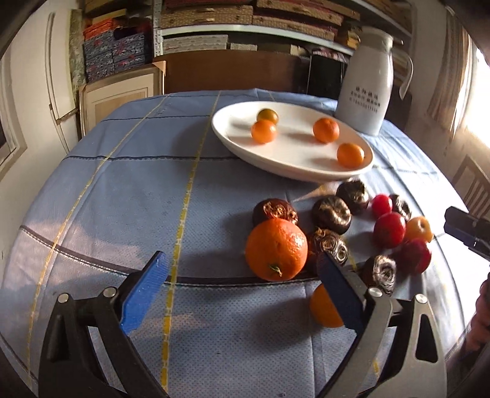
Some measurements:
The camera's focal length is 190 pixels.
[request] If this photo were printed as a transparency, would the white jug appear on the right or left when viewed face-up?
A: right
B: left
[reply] A
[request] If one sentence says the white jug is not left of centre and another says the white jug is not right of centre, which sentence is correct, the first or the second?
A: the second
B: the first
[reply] B
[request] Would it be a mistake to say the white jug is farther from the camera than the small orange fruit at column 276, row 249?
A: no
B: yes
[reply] A
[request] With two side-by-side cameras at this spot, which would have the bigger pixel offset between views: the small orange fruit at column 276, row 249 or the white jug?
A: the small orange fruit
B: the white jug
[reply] A
